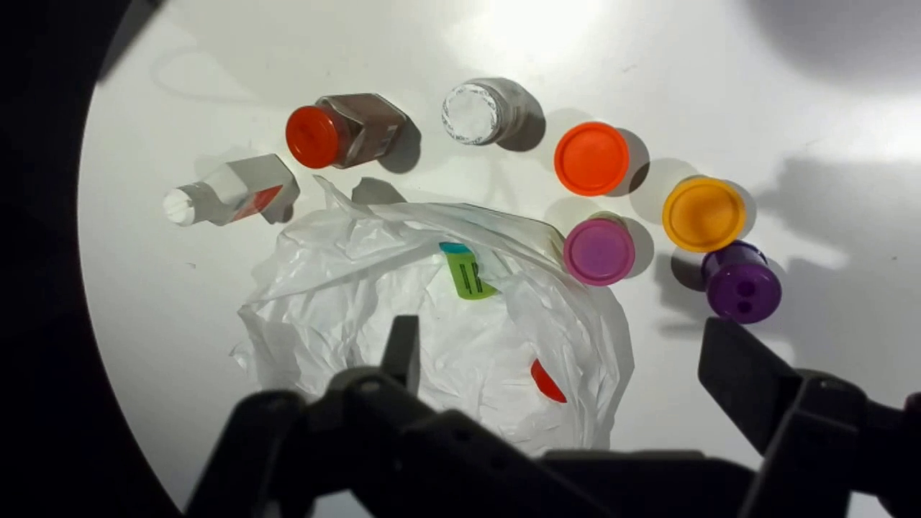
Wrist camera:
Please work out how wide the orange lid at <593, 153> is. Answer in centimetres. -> 5.1
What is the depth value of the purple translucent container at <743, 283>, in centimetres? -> 35.5
